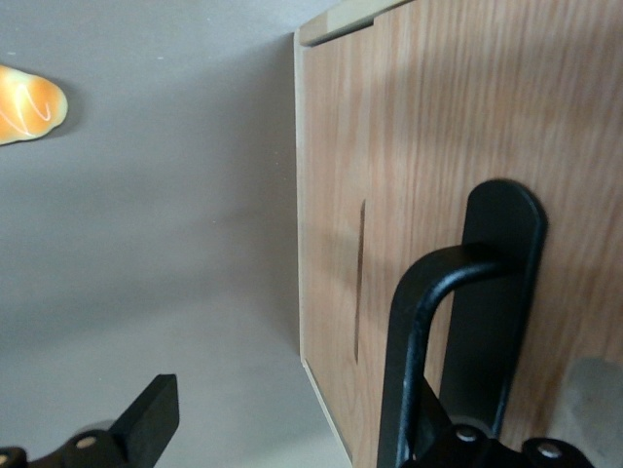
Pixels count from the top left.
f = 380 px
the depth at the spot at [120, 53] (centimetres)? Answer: ~28.5 centimetres
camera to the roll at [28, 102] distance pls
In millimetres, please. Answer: ~255 millimetres
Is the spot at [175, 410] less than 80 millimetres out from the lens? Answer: No
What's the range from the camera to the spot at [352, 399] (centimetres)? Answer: ~28.4 centimetres
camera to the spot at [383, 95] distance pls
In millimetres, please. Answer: ~192 millimetres
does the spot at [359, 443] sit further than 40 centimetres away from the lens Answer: No
